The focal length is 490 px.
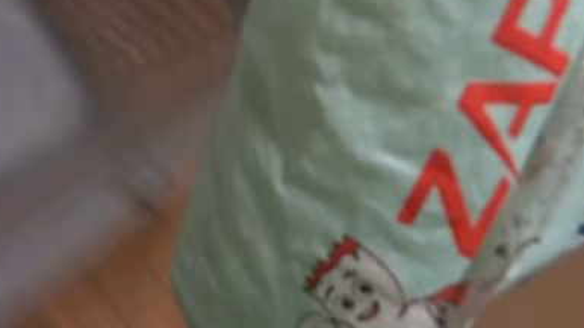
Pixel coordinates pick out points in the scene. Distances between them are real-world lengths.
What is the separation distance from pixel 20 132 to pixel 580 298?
0.619 m

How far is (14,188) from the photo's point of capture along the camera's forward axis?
0.430m

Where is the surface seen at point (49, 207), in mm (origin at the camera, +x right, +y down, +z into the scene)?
(-182, 33, 392)

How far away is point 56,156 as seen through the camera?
1.489 feet

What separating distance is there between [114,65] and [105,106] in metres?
0.045

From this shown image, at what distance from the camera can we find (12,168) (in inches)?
17.01

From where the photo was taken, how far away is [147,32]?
413 mm

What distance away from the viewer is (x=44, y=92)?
1.496 feet

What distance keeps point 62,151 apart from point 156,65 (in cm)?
11.9

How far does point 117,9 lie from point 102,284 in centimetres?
26.3

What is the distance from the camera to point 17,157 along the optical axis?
1.426 ft

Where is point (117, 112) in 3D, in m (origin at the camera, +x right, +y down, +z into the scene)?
(-0.162, -0.049, 0.477)

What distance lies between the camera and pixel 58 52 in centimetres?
46.7

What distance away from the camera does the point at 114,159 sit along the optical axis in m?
0.433

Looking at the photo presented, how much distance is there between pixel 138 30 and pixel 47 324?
27.4 centimetres

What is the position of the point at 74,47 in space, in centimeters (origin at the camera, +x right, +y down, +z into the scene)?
(-19.9, -10.8, 47.1)

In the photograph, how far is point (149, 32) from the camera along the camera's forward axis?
0.412 m

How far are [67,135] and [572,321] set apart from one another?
0.606 metres
